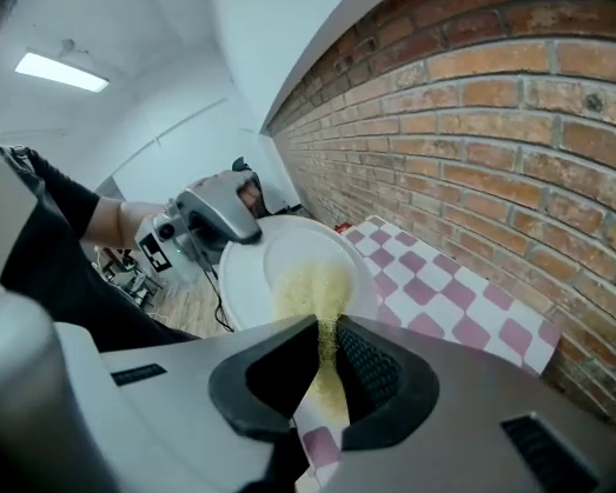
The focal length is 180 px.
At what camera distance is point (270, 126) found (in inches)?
79.51

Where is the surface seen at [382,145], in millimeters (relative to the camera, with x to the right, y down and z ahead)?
(237, -327, 489)

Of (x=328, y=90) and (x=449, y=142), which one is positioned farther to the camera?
(x=328, y=90)

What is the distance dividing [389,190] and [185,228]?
62.3 centimetres

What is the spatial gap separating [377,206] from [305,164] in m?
0.96

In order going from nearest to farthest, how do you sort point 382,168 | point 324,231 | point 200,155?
point 324,231 → point 382,168 → point 200,155

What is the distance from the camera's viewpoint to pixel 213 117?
82.19 inches

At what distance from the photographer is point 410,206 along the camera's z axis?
1.727 ft

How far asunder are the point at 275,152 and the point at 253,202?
2819 millimetres

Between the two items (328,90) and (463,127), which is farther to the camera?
(328,90)

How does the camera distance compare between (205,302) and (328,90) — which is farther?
(205,302)

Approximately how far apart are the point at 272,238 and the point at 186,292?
2986 millimetres

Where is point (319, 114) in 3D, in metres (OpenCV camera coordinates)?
(0.046, -0.654, 0.744)

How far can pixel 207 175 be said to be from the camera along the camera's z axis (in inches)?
96.60

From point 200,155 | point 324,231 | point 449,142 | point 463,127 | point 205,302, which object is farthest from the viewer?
point 200,155

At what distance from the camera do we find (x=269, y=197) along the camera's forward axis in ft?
9.54

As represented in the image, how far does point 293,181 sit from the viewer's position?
8.433 ft

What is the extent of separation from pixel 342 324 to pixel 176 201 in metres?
0.21

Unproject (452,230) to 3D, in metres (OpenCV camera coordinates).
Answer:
(0.399, -0.038, 0.399)

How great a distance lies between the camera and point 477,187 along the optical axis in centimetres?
27.0

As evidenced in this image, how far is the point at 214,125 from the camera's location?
2151mm

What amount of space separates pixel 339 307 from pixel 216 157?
9.870 ft

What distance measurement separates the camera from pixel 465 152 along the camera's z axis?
0.831ft
